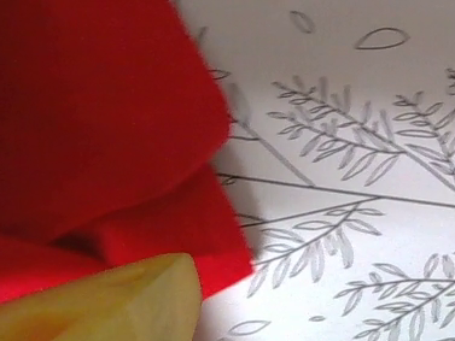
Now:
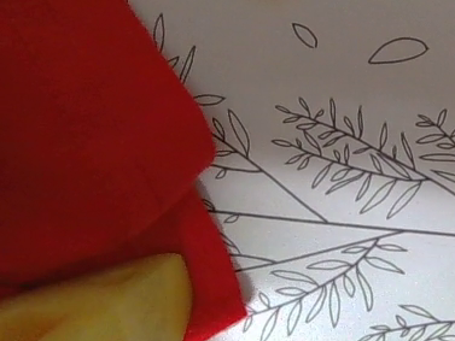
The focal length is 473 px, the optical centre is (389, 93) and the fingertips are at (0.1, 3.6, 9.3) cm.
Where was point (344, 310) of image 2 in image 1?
[325, 266]
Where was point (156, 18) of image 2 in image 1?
[173, 1]
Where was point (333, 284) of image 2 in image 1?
[316, 243]
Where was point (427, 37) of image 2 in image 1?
[407, 29]
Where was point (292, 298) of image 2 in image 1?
[280, 254]
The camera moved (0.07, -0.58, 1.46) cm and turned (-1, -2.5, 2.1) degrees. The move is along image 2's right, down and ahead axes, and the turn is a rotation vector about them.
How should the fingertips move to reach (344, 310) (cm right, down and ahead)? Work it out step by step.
In image 1: (325, 266)
Lens distortion: small
Without the rotation = (325, 266) rotated by (1, 2.5, -2.1) degrees = (352, 258)
Parallax in y = 258 - 310 = -52 px
Pixels from centre = 258 - 93 = 165 px
Depth = (focal length · move down - pixels from centre · move ahead) / parallax = (473 · (-0.58) - 165 · 1.46) / (-52) = (-274.34 - 240.9) / (-52) = -515.24 / (-52) = 9.9 cm
Right of the camera = (x - centre x) · depth / focal length = (344 - 389) · 9.9 / 473 = -0.9 cm
Down from the camera = (y - centre y) · depth / focal length = (310 - 93) · 9.9 / 473 = 4.5 cm
Offset = (right, down, depth) - fingertips = (-0.9, 4.5, 9.9) - (0.1, 3.6, 9.3) = (-1.0, 0.9, 0.6) cm
Would closing now pinch that exact spot? maybe
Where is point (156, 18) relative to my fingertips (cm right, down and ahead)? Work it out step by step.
In image 1: (173, 1)
Lens distortion: small
Without the rotation = (173, 1) rotated by (1, 2.5, -2.1) degrees = (193, 2)
Parallax in x = 193 - 156 = 37 px
Pixels from centre = 193 - 389 = -196 px
Depth = (focal length · move right - pixels from centre · move ahead) / parallax = (473 · 0.07 - (-196) · 1.46) / 37 = (33.11 - (-286.16)) / 37 = 319.27 / 37 = 8.6 cm
Right of the camera = (x - centre x) · depth / focal length = (156 - 389) · 8.6 / 473 = -4.2 cm
Down from the camera = (y - centre y) · depth / focal length = (18 - 93) · 8.6 / 473 = -1.4 cm
Offset = (right, down, depth) - fingertips = (-4.2, -1.4, 8.6) - (0.1, 3.6, 9.3) = (-4.3, -5.0, -0.7) cm
Would closing now pinch that exact spot? no
